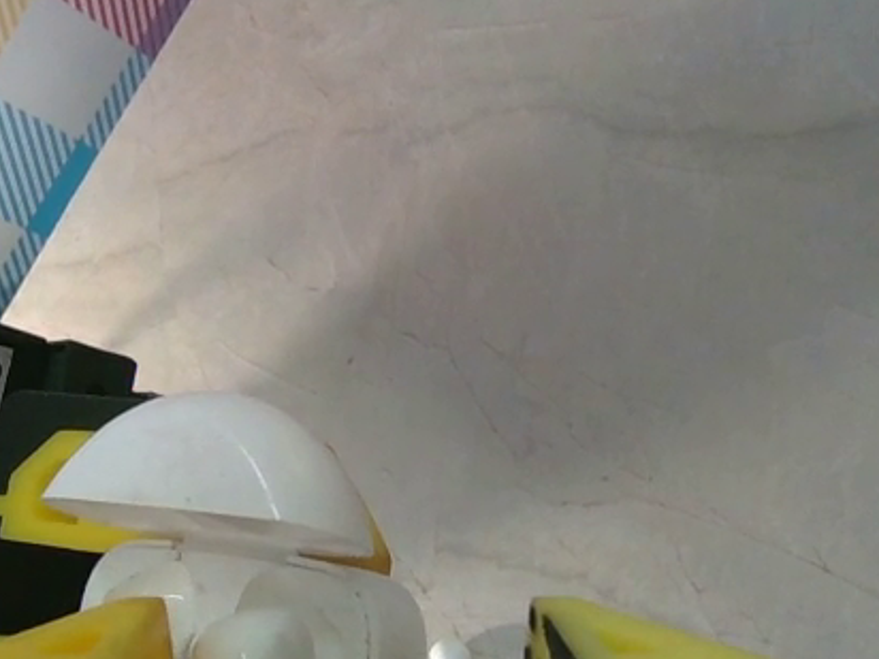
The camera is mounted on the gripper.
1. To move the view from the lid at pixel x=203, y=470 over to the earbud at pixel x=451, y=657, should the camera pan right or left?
right
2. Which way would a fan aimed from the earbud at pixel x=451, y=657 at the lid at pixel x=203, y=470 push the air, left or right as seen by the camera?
left
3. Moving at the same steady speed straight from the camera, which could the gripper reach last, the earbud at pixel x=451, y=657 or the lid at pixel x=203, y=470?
the earbud
